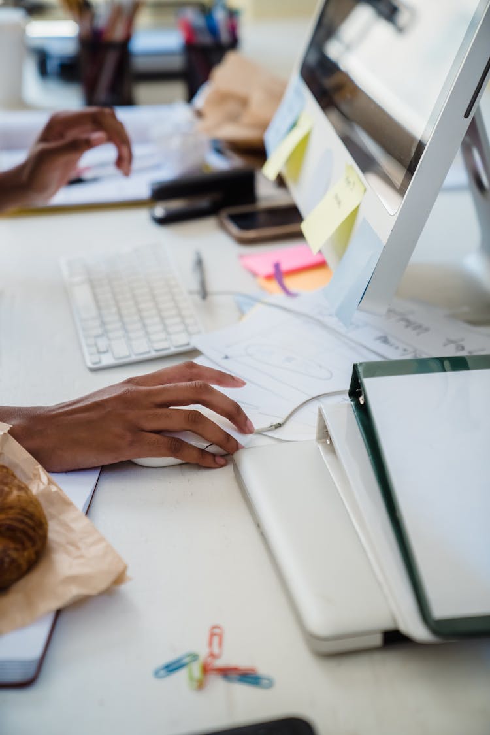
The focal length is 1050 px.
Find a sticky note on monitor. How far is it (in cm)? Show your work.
Location: (354, 272)
Opposite edges: (337, 317), (370, 225)
Size in the image = sqrt((370 - 337)**2 + (317 - 225)**2) = 98 px
True size ~ 10.6 cm
Depth = focal length * true size / size in the image = 1050 * 10.6 / 98 = 113.6 cm
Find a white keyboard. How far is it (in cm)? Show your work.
Location: (130, 306)
Opposite edges: (64, 277), (199, 333)
Size in the image = sqrt((199 - 64)**2 + (333 - 277)**2) = 146 px
True size ~ 18.6 cm
Depth = focal length * true size / size in the image = 1050 * 18.6 / 146 = 133.8 cm
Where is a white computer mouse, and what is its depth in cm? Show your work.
Location: (196, 440)
Opposite edges: (136, 463), (234, 424)
Size in the image = sqrt((234 - 136)**2 + (463 - 424)**2) = 105 px
True size ~ 11.0 cm
Depth = focal length * true size / size in the image = 1050 * 11.0 / 105 = 110.0 cm
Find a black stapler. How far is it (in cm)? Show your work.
Location: (201, 194)
Opposite edges: (152, 206), (254, 181)
Size in the image = sqrt((254 - 152)**2 + (206 - 181)**2) = 105 px
True size ~ 16.2 cm
Depth = focal length * true size / size in the image = 1050 * 16.2 / 105 = 162.0 cm
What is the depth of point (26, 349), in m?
1.27
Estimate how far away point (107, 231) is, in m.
1.58
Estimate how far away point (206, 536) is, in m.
1.02
